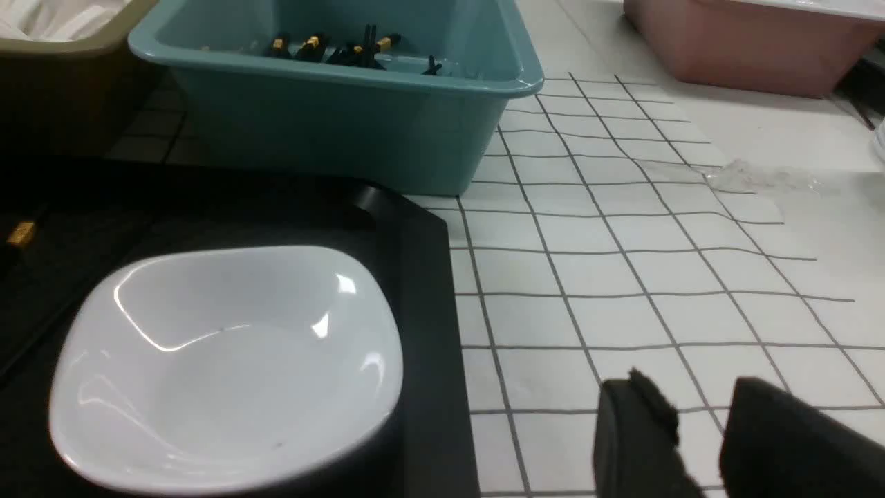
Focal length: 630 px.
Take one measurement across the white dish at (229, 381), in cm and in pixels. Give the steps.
True span ~ 12.8 cm
Opposite edges: (53, 383), (402, 359)
Apparent span = sqrt((402 - 53)**2 + (383 - 359)**2) = 350 px
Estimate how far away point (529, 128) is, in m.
0.509
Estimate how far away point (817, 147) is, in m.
0.538
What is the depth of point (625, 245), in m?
0.386
